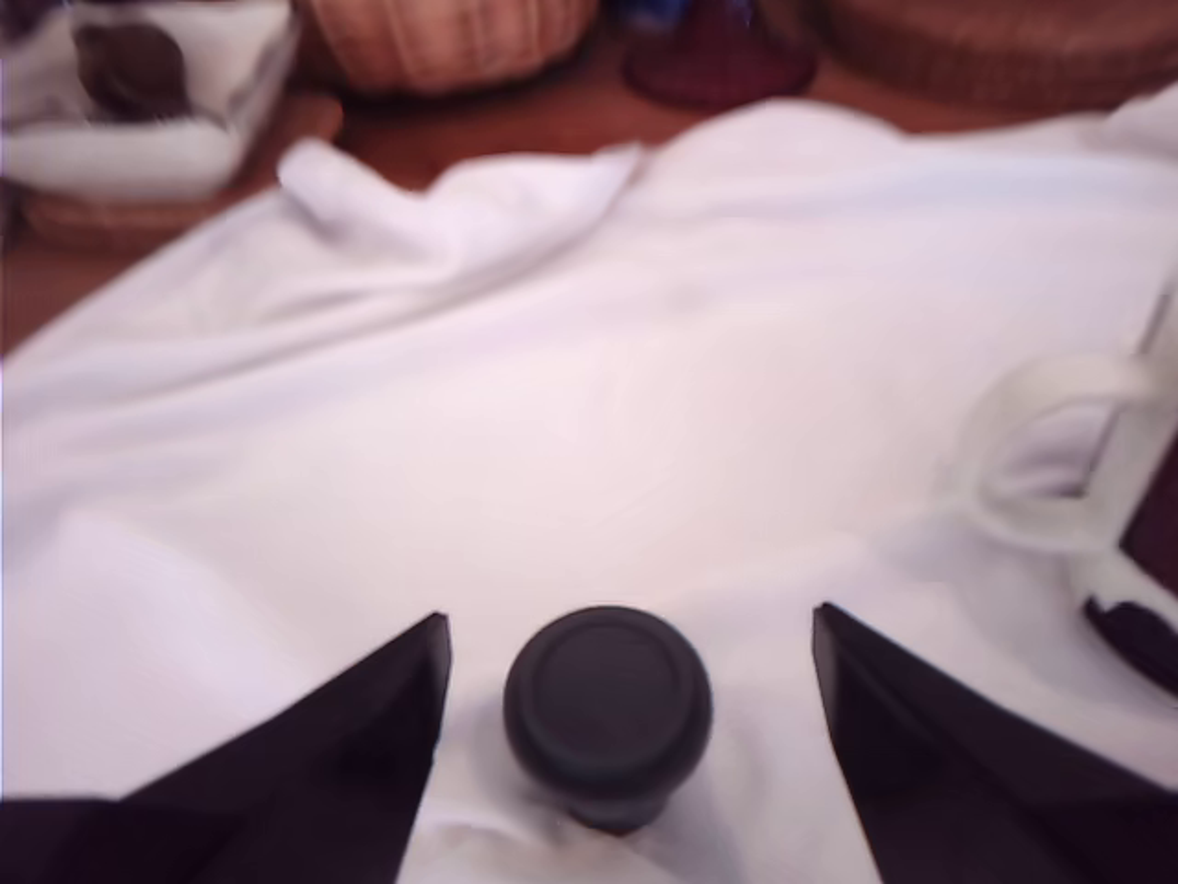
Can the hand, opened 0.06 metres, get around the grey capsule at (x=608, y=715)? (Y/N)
Y
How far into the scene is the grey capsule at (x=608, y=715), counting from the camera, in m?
Around 0.142 metres.
